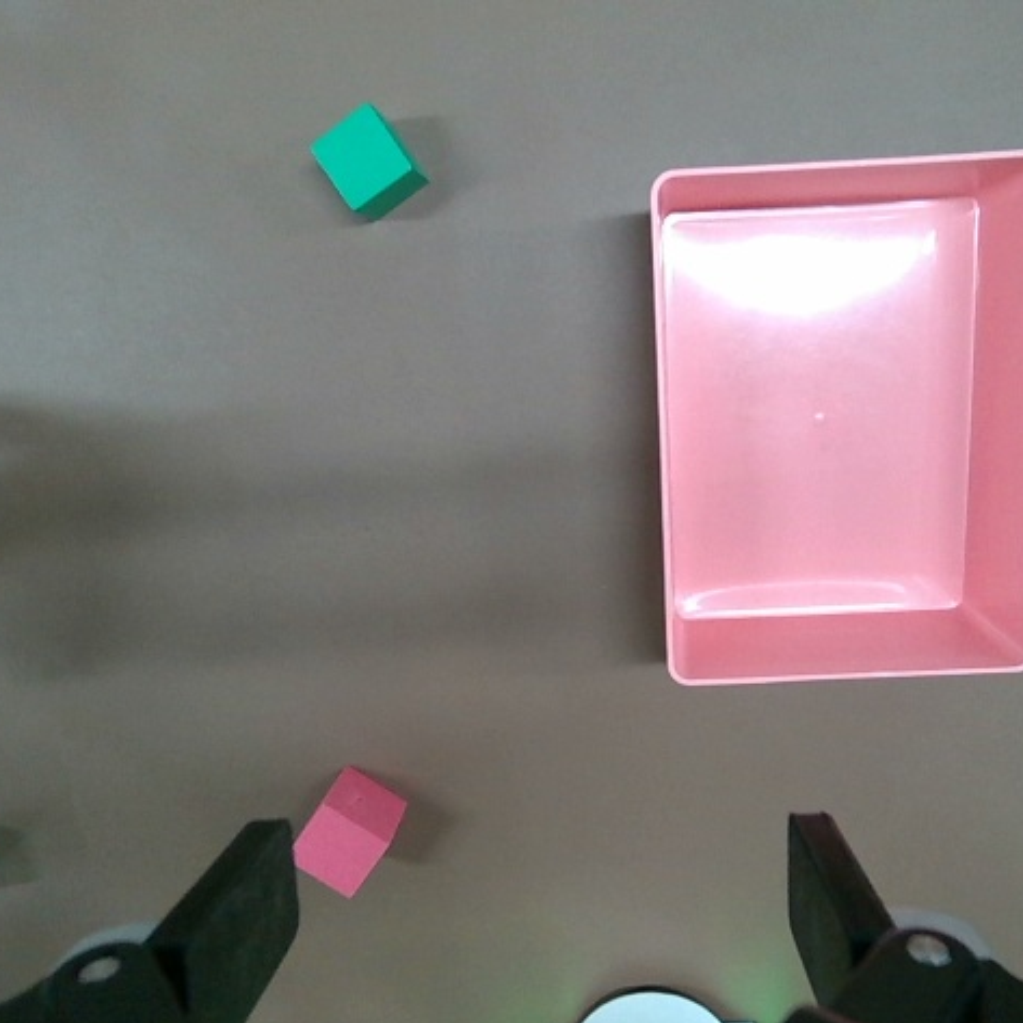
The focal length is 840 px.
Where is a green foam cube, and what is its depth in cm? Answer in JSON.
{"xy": [368, 163], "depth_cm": 53.3}
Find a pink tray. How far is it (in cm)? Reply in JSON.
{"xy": [859, 312], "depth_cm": 59.2}
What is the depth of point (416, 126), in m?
0.574
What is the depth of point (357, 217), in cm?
58.8
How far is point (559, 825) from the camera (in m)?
0.696
